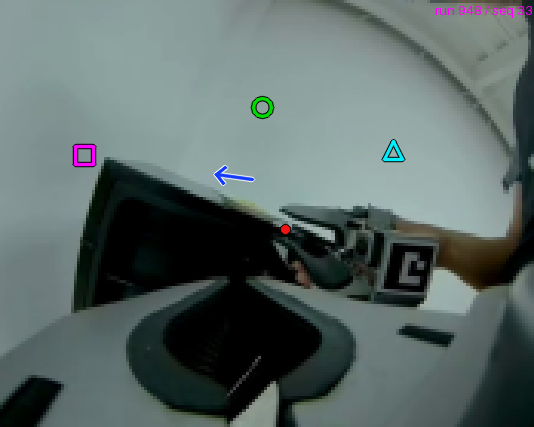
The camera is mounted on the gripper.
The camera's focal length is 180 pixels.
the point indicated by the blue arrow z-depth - 89.6 cm
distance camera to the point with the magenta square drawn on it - 36.7 cm
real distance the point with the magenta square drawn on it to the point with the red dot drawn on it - 64.1 cm
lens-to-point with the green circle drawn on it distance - 87.8 cm
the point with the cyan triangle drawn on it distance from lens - 97.2 cm
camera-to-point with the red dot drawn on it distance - 30.6 cm
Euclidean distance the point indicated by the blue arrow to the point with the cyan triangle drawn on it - 108.5 cm
